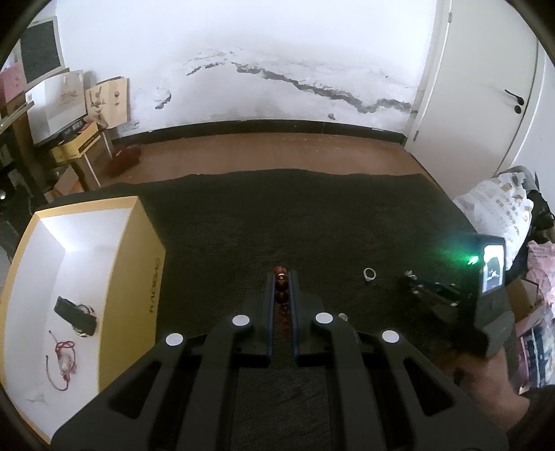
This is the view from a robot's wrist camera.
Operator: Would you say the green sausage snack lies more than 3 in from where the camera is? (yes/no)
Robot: I can't tell, because I don't see any green sausage snack.
Operator: Where in the image can you see an open yellow box?
Robot: (139, 278)
Operator: Need to know the nearer one: the point at (245, 132) or the point at (123, 310). Tell me briefly.
Robot: The point at (123, 310) is the nearer one.
